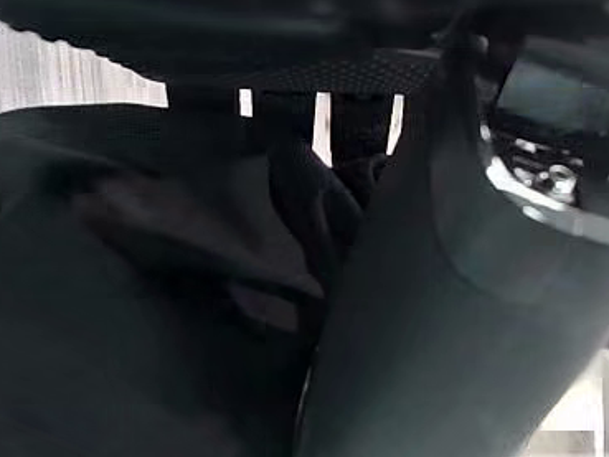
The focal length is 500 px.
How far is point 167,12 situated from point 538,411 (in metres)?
0.072

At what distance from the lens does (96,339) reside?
0.090m

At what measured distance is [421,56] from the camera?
2.53 inches

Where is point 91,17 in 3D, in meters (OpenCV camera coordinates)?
(-0.027, -0.027, 0.064)

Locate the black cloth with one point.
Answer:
(5,334)

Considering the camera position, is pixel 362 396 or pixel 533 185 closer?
pixel 533 185

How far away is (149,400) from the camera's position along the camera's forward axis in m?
0.090

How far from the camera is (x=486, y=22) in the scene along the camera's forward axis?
58mm

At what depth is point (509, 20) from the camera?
0.185 ft

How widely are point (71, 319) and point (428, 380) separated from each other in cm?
6.0

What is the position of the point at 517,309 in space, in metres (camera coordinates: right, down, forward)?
(0.025, 0.010, 0.059)

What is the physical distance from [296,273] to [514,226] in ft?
0.161

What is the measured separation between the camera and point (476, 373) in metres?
0.066

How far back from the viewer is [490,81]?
0.190 feet

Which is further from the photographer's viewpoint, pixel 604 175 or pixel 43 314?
pixel 43 314

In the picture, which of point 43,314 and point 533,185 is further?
point 43,314

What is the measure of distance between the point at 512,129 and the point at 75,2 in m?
0.057

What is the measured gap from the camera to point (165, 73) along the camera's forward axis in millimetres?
81
